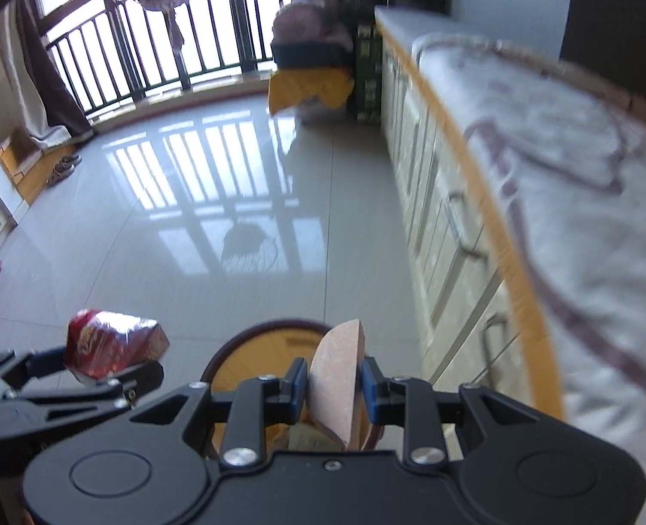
From this vantage point, how far off is the bed located at (588, 168)? A rough figure will do. Use a full sentence.
The camera sees the bed located at (588, 168) at a depth of 17 cm.
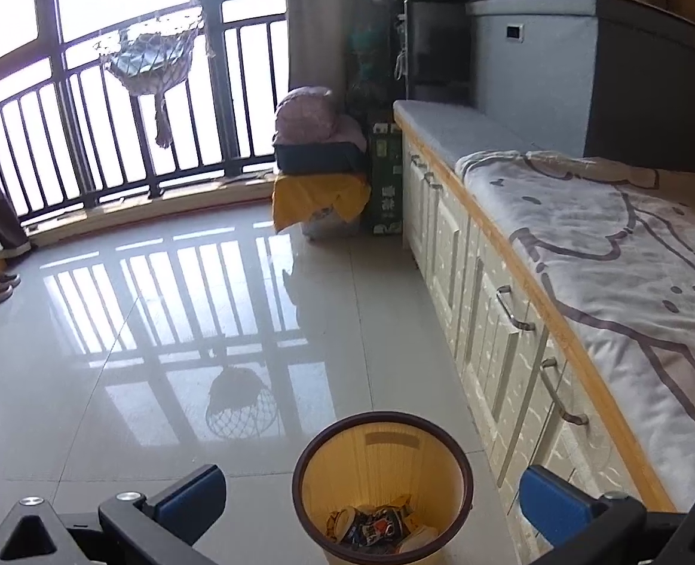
From this vantage point, how far off is the trash located at (383, 527)? A rough figure will do. Use a full sentence.
The camera sees the trash located at (383, 527) at a depth of 63 cm.
